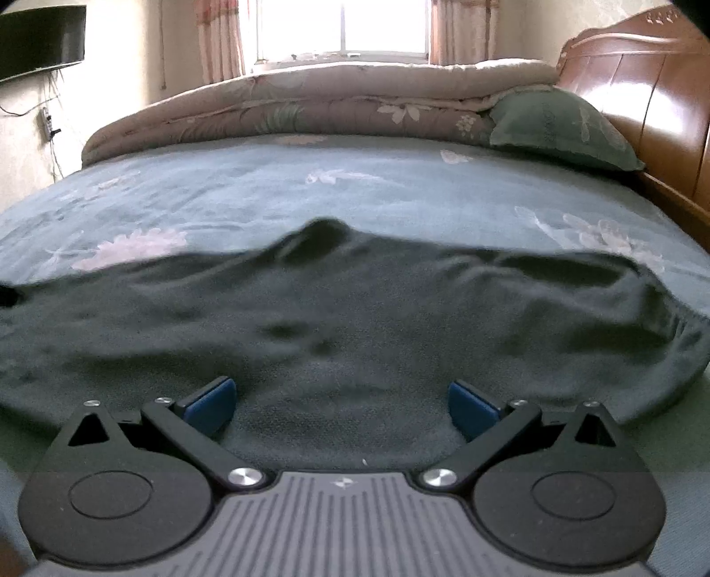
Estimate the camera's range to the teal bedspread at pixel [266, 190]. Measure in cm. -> 42.2 centimeters
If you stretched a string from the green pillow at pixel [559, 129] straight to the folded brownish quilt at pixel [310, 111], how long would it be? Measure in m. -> 0.669 meters
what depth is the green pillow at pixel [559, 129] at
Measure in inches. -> 23.0 inches
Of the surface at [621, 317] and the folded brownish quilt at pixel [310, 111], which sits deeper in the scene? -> the folded brownish quilt at pixel [310, 111]
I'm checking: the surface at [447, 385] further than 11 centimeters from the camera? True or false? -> true
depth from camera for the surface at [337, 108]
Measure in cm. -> 80.8 centimeters
